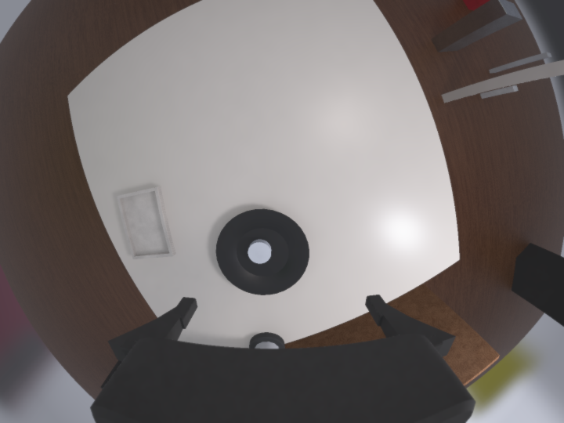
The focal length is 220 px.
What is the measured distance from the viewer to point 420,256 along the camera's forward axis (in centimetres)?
46.5

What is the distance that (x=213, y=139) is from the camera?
15.68 inches

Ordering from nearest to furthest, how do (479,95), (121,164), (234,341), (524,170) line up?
1. (121,164)
2. (234,341)
3. (479,95)
4. (524,170)

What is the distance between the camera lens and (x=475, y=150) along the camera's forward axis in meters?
1.30

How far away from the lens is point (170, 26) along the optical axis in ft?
1.10

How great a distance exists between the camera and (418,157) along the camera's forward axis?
0.42m

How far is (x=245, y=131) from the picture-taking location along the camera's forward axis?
1.305 feet

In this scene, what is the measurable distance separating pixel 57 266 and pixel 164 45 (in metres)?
2.45

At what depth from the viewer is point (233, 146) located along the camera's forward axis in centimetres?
40.3

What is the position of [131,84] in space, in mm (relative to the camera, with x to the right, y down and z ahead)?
(-335, -283, 361)

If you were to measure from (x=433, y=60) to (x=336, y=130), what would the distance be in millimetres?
1624

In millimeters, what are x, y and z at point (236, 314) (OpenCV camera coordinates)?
(-105, 241, 478)

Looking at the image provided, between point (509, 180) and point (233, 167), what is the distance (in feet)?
8.24

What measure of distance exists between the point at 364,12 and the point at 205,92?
0.41m

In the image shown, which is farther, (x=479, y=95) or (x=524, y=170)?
(x=524, y=170)

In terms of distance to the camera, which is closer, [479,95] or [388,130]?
[388,130]

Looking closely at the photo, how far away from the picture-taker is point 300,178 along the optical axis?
419 mm
